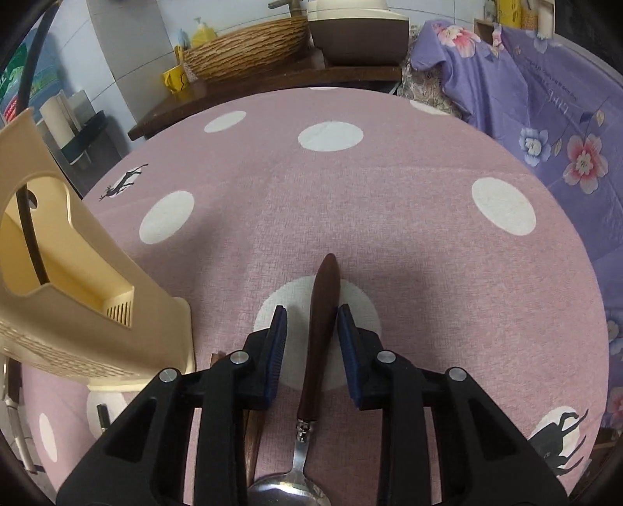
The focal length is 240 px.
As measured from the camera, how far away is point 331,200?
180mm

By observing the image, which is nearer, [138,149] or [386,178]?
[386,178]

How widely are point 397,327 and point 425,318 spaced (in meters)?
0.017

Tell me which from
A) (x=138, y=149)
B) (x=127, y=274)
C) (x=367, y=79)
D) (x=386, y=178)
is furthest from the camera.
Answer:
(x=367, y=79)

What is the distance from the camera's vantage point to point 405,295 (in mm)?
130

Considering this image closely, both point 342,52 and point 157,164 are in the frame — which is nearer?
point 157,164

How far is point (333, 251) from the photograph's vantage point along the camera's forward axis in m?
0.154

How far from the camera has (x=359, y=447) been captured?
0.087m

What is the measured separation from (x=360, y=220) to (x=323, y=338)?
0.085 meters

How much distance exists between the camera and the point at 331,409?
101 millimetres

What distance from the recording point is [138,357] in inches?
3.20

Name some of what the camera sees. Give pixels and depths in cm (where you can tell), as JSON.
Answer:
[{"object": "holder", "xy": [77, 288]}, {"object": "metal spoon", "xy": [321, 331], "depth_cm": 12.0}, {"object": "pink polka-dot tablecloth", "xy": [389, 218], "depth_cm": 16.2}]

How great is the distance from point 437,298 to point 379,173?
0.116 m

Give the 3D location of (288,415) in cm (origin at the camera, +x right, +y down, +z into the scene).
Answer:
(-1.2, 8.4, 10.2)

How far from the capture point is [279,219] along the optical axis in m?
0.176

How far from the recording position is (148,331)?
0.095 metres

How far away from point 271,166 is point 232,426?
0.699ft

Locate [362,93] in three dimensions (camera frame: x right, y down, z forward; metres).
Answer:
(0.077, -0.239, 0.300)
